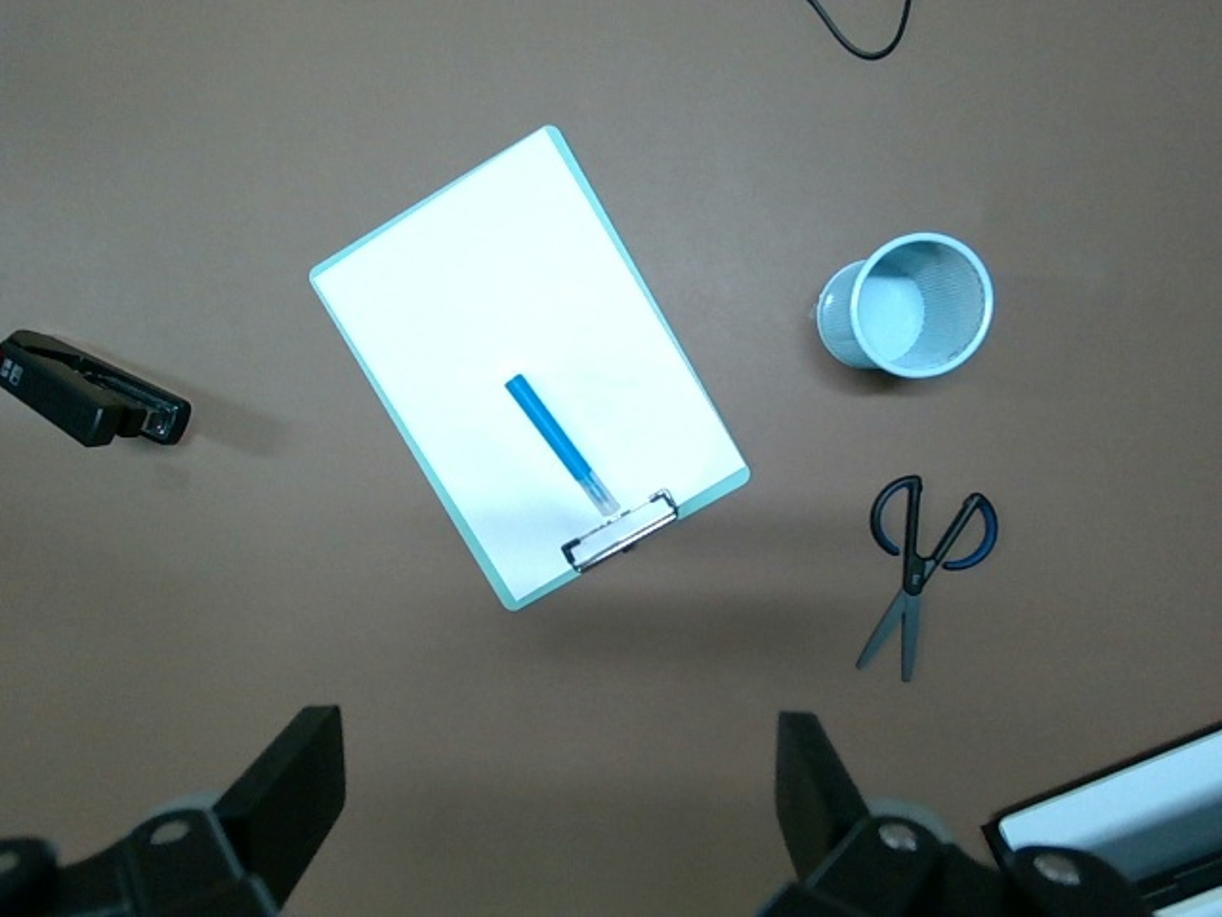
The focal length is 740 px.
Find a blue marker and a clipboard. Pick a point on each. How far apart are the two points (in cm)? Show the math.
Blue marker: pixel (520, 386), depth ≈ 55.9 cm
Clipboard: pixel (506, 277), depth ≈ 56.3 cm
Offset across the image ≈ 8.4 cm
Depth offset = 56.3 - 55.9 = 0.4 cm
Distance = √(offset across the image² + depth offset²) = √(8.4² + 0.4²) = 8.4 cm
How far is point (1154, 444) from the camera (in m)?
0.559
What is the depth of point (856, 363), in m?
0.535
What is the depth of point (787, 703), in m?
0.591
